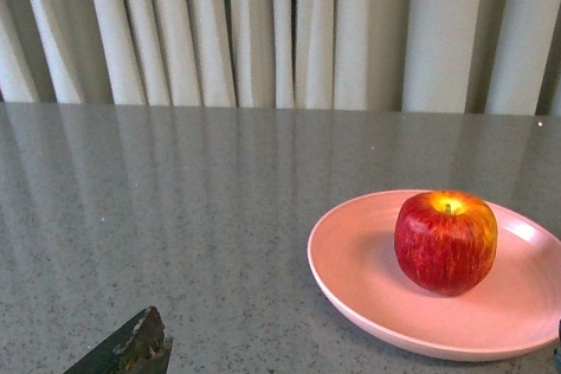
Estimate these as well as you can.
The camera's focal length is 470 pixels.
> Is a right pan the correct fix for the plate at <507, 318> being off-centre?
yes
> For someone looking through this camera's viewfinder, is the apple on their right or left?
right
> Would tapping the apple from the left move it closer to the middle of the image?
no
